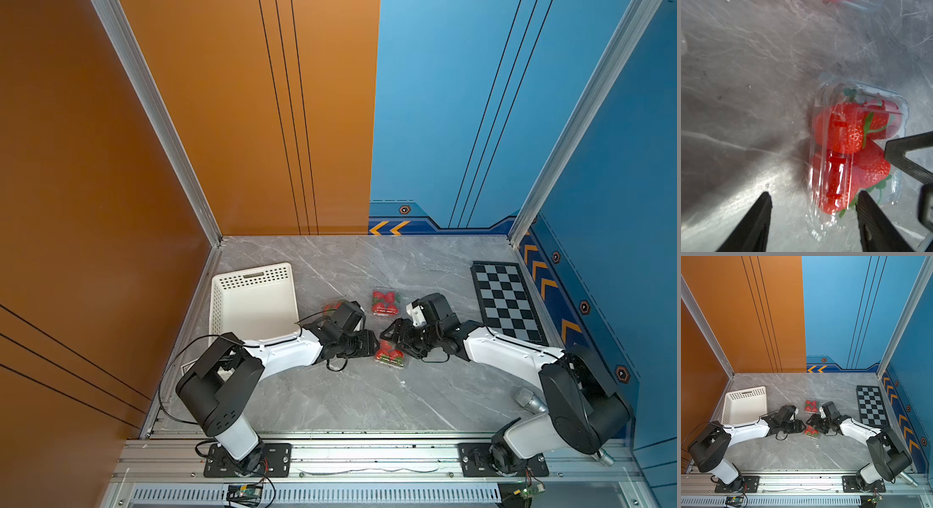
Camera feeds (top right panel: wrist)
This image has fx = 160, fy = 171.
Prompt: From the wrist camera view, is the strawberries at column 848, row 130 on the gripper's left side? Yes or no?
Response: No.

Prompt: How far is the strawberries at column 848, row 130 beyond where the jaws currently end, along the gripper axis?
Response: 0.040 meters.

